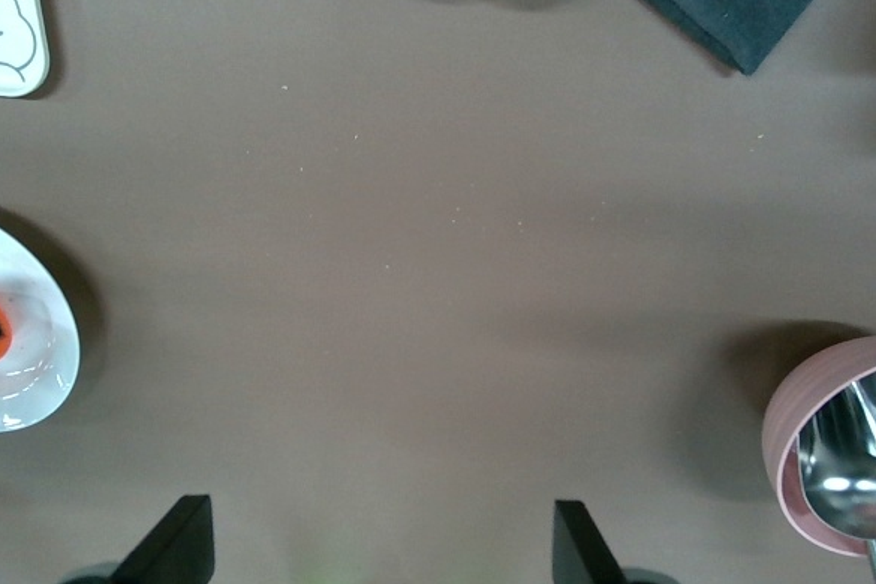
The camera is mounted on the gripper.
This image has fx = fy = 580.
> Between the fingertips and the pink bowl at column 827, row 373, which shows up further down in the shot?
the fingertips
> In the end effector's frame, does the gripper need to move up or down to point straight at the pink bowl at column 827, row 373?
down
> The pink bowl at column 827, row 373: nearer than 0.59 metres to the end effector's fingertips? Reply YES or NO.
YES
